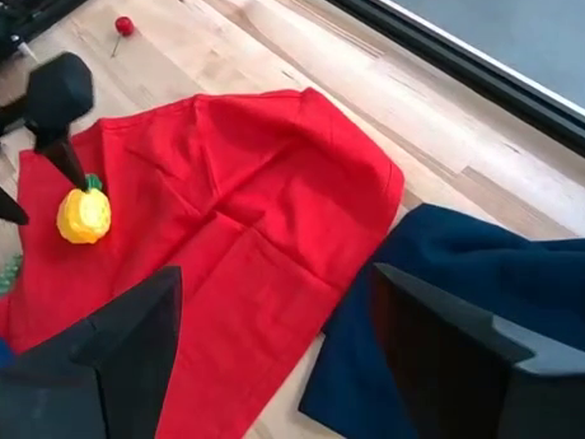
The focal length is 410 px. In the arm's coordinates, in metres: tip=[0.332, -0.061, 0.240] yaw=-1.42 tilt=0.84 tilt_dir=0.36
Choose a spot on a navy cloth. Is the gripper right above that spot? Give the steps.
Navy cloth: pixel (488, 274)
Going straight down, the gripper lands at: (324, 369)
Offset right in the image ≈ 0.128 m
Offset up in the image ≈ 0.063 m
Image right, in the arm's axes = (cos(yaw), sin(yaw)) = (cos(-1.42), sin(-1.42)) = (0.150, -0.989)
Image up, in the arm's axes = (-sin(yaw), cos(yaw)) = (0.989, 0.150)
Move = offset right × image right + offset up × image up = 0.128 × (0.150, -0.989) + 0.063 × (0.989, 0.150) = (0.082, -0.117) m
New position = tip + move = (0.332, -0.061) + (0.082, -0.117) = (0.414, -0.178) m
Length of the move = √(0.082² + (-0.117)²) = 0.143 m
Lined up (within 0.02 m)? 0.143 ≥ 0.02, so no
